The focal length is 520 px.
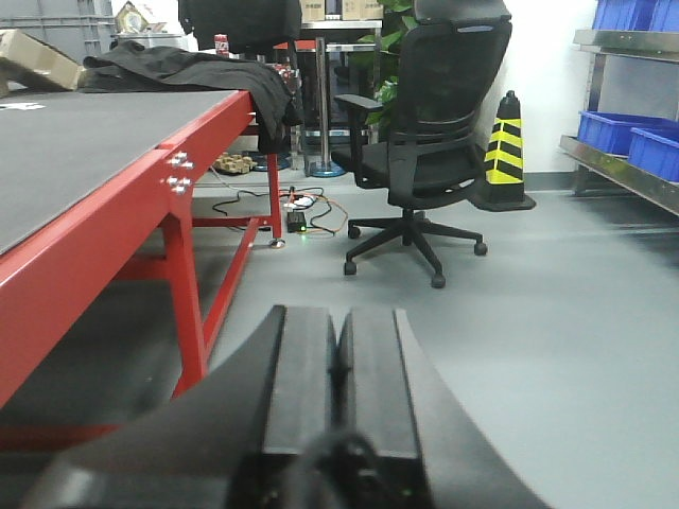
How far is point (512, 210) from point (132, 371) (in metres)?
2.09

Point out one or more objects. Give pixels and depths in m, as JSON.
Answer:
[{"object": "red-framed table", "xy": [110, 183], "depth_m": 0.707}]

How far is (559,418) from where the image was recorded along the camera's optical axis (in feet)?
4.44

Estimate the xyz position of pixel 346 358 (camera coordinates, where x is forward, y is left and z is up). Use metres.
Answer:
(0.098, -0.003, -0.024)

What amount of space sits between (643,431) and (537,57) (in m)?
2.17

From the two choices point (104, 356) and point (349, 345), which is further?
point (104, 356)

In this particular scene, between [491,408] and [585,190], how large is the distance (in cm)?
207.0

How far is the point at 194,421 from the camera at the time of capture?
0.247ft

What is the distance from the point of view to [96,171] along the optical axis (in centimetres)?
75.1

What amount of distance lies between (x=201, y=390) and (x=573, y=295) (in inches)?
82.42

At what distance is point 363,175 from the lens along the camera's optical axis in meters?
2.04

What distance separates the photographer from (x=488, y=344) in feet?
5.46

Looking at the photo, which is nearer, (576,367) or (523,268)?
(576,367)

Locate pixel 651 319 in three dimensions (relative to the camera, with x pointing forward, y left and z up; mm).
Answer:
(1780, -1088, -302)

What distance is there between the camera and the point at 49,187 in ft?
2.23

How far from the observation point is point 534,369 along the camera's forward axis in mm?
1542

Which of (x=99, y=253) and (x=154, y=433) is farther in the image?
(x=99, y=253)

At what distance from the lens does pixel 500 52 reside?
187.2 centimetres
